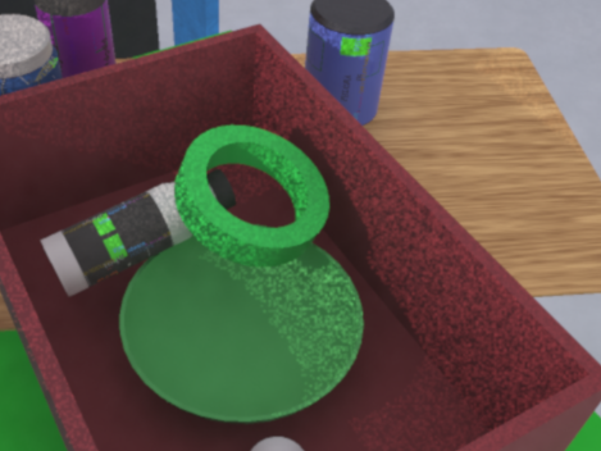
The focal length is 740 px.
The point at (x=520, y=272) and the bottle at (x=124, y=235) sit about 31.4 centimetres from each other.
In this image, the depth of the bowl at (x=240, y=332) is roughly 53.3 centimetres.
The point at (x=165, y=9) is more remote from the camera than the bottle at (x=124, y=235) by 206.5 centimetres.
